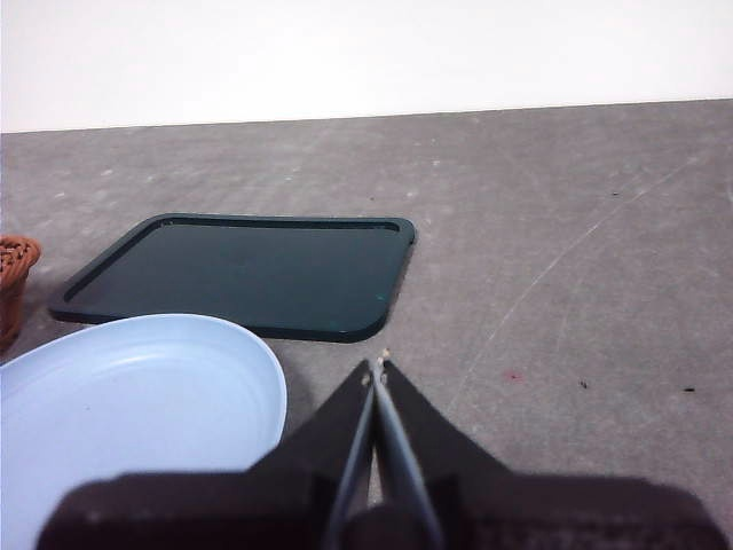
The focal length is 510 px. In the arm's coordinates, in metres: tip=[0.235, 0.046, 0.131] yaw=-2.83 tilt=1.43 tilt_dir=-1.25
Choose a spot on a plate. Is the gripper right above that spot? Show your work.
Plate: pixel (174, 392)
Where the gripper would land: below the picture
Error right in the picture ≈ -0.130 m
Error up in the picture ≈ 0.145 m
Picture right, in the arm's axes = (cos(yaw), sin(yaw)) = (cos(-2.83), sin(-2.83)) = (-0.952, -0.307)
Picture up, in the arm's axes = (-sin(yaw), cos(yaw)) = (0.307, -0.952)
Move = error right * picture right + error up * picture up = -0.130 * (-0.952, -0.307) + 0.145 * (0.307, -0.952) = (0.168, -0.098) m
New position = tip + move = (0.235, 0.046) + (0.168, -0.098) = (0.403, -0.052) m
Length of the move = sqrt(0.168^2 + (-0.098)^2) = 0.194 m
Lined up (within 0.02 m)? 0.194 >= 0.02, so no
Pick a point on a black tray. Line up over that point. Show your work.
Black tray: pixel (286, 277)
Where the gripper would land: below the picture
Error right in the picture ≈ -0.076 m
Error up in the picture ≈ 0.248 m
Picture right, in the arm's axes = (cos(yaw), sin(yaw)) = (cos(-2.83), sin(-2.83)) = (-0.952, -0.307)
Picture up, in the arm's axes = (-sin(yaw), cos(yaw)) = (0.307, -0.952)
Move = error right * picture right + error up * picture up = -0.076 * (-0.952, -0.307) + 0.248 * (0.307, -0.952) = (0.148, -0.213) m
New position = tip + move = (0.235, 0.046) + (0.148, -0.213) = (0.383, -0.167) m
Length of the move = sqrt(0.148^2 + (-0.213)^2) = 0.259 m
Already lined up (within 0.02 m)? 0.259 >= 0.02, so no
